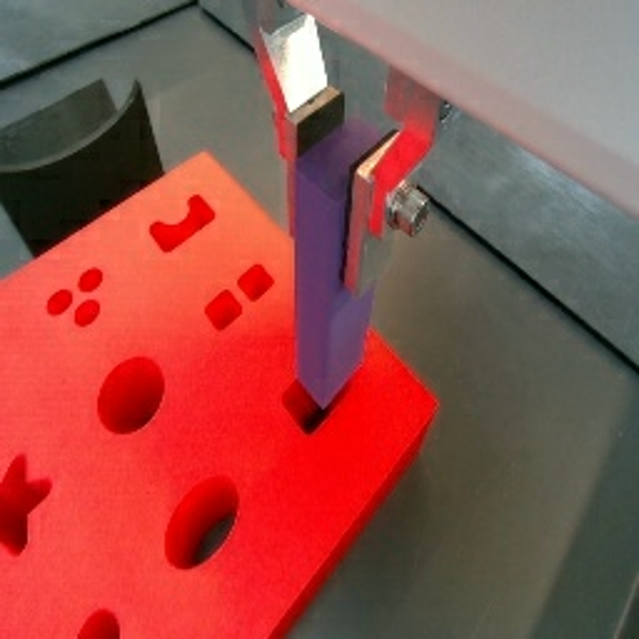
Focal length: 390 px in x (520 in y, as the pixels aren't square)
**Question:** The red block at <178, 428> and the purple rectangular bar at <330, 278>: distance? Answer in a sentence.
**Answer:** The straight-line distance between the red block at <178, 428> and the purple rectangular bar at <330, 278> is 4.4 inches.

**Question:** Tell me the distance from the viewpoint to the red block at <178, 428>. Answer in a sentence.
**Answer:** The camera depth at the red block at <178, 428> is 8.0 inches.

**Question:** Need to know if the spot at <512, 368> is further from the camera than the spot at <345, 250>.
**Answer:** Yes

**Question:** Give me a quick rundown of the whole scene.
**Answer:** A gripper with metal fingers is holding a purple rectangular bar upright over a rectangular hole in a red block. The block has other cutouts in its top, including round holes and a cluster of three small ones. It sits on a grey surface, with a dark curved object behind it on the left.

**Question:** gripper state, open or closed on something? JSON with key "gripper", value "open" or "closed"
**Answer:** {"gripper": "closed"}

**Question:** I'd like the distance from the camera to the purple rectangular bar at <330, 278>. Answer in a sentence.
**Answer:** Relative to the camera, the purple rectangular bar at <330, 278> sits at a depth of 5.5 inches.

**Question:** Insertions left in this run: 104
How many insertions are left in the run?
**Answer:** There are 104 insertions left in this run.

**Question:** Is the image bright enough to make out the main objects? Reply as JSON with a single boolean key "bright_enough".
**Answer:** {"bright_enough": true}

